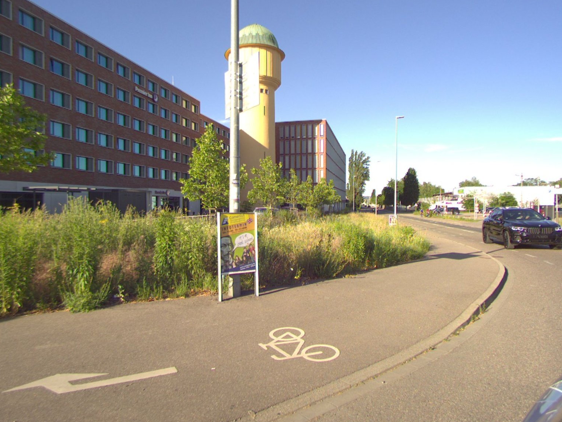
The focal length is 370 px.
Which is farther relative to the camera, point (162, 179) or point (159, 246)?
point (162, 179)

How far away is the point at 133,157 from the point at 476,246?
43186mm

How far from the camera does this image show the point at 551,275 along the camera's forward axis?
875cm

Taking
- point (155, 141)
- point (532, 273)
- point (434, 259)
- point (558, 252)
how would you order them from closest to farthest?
1. point (532, 273)
2. point (434, 259)
3. point (558, 252)
4. point (155, 141)

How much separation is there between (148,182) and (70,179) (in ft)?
45.6

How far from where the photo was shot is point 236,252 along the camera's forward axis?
5.59m

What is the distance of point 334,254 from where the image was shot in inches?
320

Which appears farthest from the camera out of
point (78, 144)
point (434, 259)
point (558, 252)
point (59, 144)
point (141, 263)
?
point (78, 144)

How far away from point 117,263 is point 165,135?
52960 millimetres

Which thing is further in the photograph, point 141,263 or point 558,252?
point 558,252

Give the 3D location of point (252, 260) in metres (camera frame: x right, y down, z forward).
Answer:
(-0.54, 0.87, 6.76)

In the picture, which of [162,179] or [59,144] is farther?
[162,179]

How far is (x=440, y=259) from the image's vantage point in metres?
10.3

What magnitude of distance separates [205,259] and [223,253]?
995mm

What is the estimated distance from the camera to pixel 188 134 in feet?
205

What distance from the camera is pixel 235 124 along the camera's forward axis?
5582mm

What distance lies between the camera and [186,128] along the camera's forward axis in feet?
202

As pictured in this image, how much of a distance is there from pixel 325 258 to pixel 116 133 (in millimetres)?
43933

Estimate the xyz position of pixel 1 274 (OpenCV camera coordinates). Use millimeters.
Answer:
(-3390, 737, 4331)

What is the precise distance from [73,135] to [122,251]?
3760 cm

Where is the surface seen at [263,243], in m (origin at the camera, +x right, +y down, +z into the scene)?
(-0.39, 0.68, 7.98)

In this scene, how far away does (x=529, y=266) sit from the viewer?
33.7ft

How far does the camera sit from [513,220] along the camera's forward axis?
631 inches
